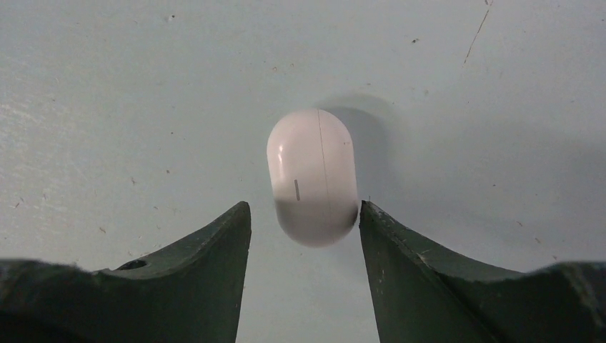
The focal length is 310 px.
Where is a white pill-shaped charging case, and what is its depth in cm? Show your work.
Pixel: (310, 146)
Edges: (304, 110), (323, 246)
Apparent size = sqrt((323 - 304)^2 + (246 - 110)^2) = 137 px
Real size: about 6.4 cm
Depth = focal length * real size / apparent size = 310 * 6.4 / 137 = 14.5 cm
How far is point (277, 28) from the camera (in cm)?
14.1
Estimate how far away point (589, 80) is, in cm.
14.5
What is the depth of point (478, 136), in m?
0.153
